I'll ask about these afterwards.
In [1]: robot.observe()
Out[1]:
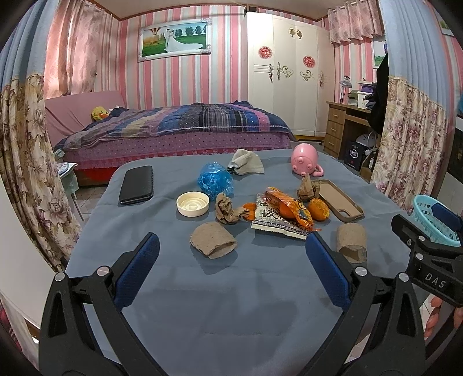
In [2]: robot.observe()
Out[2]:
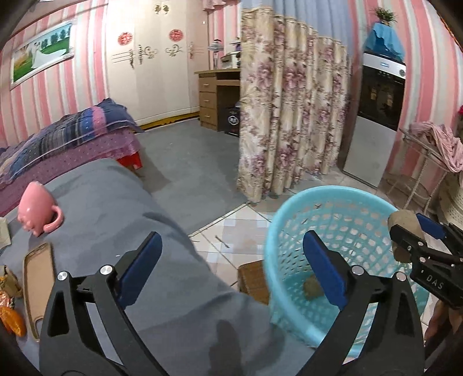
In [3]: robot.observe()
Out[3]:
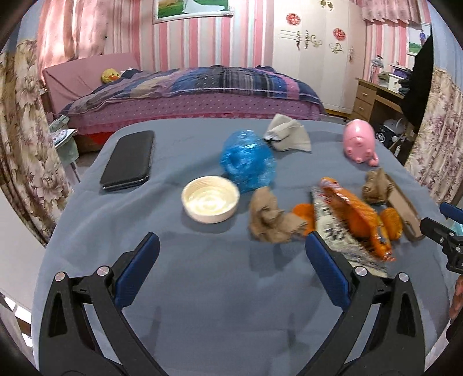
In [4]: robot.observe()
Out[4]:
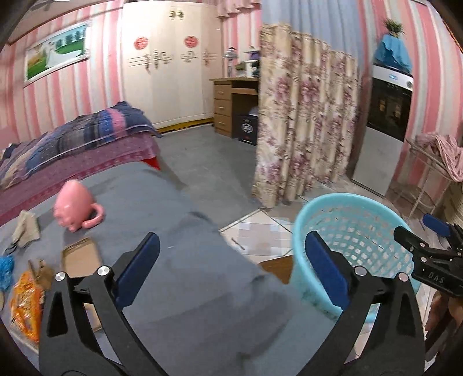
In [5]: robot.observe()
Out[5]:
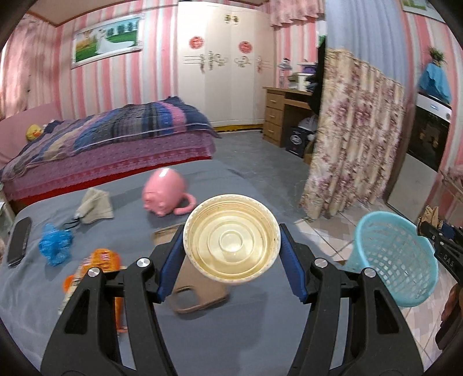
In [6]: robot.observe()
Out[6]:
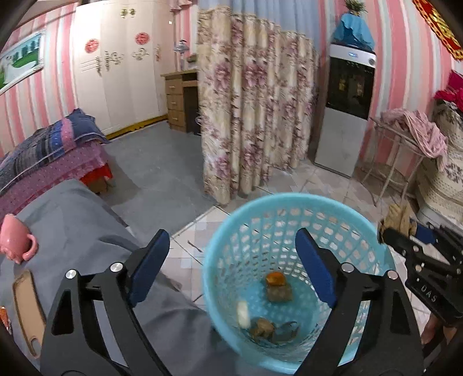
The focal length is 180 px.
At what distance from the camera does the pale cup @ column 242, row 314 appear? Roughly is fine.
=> The camera is 12 inches from the pale cup @ column 242, row 314.
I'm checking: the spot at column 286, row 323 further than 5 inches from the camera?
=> Yes
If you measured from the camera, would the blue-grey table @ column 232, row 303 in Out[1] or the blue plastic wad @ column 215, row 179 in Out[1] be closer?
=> The blue-grey table, I think.
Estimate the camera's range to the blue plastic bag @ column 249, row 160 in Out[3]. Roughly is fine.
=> About 8 inches.
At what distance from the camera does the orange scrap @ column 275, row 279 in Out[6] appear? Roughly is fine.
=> 13 inches.
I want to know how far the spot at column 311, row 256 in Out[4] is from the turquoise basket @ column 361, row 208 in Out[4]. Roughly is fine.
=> That's roughly 11 inches.
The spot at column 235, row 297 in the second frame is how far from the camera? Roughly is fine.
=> It's roughly 6 inches from the lens.
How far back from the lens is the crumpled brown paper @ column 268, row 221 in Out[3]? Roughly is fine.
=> That's 6 inches.
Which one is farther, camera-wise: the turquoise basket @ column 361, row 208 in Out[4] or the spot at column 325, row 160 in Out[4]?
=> Looks like the spot at column 325, row 160 in Out[4].
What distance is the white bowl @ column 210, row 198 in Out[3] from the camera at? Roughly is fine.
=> Its depth is about 8 inches.
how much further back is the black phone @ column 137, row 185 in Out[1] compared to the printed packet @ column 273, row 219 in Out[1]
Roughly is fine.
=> About 4 inches further away.
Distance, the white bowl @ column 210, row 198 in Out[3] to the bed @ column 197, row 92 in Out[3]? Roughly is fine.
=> Just about 40 inches.
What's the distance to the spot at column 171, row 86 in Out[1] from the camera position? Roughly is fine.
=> 106 inches.
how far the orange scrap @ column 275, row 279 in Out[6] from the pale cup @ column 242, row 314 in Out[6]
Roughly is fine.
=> Straight line: 4 inches.
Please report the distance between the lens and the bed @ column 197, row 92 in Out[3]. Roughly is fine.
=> It's about 40 inches away.
